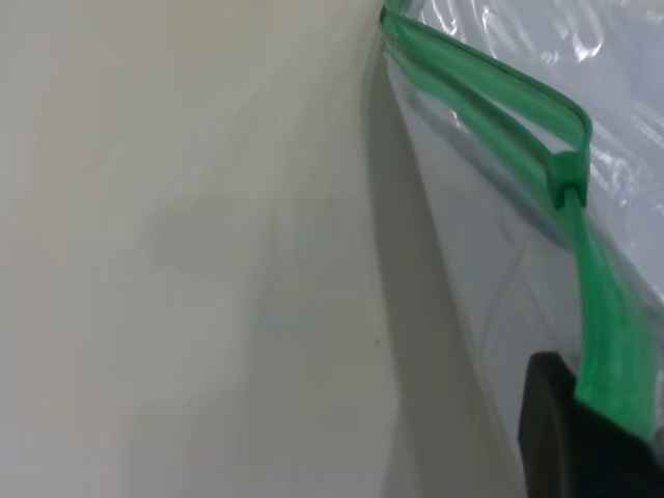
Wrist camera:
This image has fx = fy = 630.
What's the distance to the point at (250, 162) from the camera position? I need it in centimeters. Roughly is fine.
Close to 22 centimeters.
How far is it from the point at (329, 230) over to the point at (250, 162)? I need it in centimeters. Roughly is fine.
They're about 4 centimeters apart.
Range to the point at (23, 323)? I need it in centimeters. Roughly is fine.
It's roughly 18 centimeters from the lens.
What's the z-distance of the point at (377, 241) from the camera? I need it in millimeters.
Estimated at 205 millimeters.
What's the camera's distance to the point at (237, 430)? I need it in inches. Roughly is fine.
Maybe 7 inches.
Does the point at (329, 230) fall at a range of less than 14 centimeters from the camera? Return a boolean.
false
